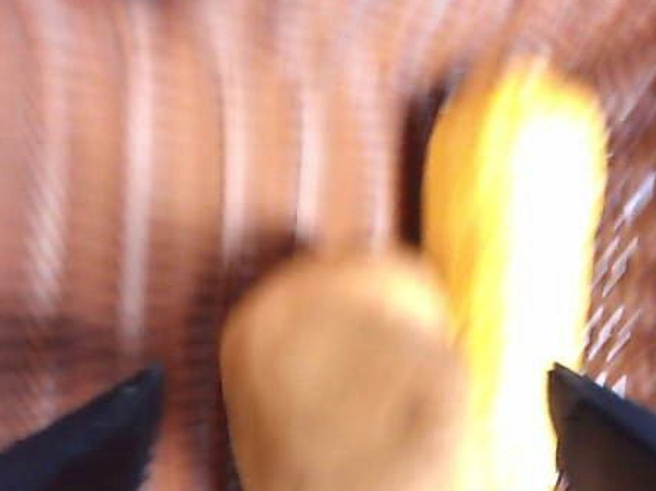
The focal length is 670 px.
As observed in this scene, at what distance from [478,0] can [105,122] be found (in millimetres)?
122

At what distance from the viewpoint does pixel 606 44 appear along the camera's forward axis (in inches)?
8.96

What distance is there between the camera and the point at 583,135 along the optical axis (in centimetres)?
20.6

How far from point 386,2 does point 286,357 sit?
11.6 centimetres

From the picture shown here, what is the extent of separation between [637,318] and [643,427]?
0.495 ft

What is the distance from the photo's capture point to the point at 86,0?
7.37 inches

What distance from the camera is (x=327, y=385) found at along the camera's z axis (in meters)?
0.162

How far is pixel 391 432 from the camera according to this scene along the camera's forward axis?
0.529 feet

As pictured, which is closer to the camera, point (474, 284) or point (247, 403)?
point (247, 403)

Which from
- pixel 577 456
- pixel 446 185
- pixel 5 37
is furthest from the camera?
pixel 446 185

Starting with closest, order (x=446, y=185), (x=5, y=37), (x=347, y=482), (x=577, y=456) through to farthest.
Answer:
(x=577, y=456) → (x=347, y=482) → (x=5, y=37) → (x=446, y=185)

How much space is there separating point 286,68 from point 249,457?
11.5cm

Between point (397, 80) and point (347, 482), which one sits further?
point (397, 80)

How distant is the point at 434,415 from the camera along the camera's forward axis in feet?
0.542

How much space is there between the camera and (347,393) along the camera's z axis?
0.530 ft

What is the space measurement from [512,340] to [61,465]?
0.137 metres

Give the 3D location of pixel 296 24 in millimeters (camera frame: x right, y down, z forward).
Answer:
(-10, -67, 205)

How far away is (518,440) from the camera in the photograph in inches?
7.68

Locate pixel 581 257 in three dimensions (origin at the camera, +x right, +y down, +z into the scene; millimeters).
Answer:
(81, 4, 209)

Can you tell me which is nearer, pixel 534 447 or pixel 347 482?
pixel 347 482

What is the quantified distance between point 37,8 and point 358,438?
0.142 meters

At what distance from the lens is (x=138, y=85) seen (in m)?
0.191

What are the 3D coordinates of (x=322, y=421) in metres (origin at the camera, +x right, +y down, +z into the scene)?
(-0.001, 0.042, 0.160)
